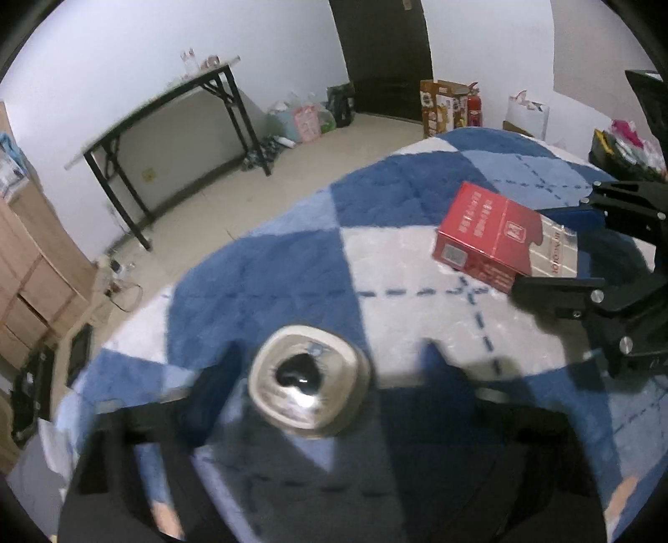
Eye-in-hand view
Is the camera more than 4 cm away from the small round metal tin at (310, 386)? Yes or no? yes
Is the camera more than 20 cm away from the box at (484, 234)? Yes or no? no
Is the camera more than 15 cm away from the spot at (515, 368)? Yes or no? no
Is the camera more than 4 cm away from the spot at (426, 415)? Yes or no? yes
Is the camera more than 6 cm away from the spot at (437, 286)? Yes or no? yes
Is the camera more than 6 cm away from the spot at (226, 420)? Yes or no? yes
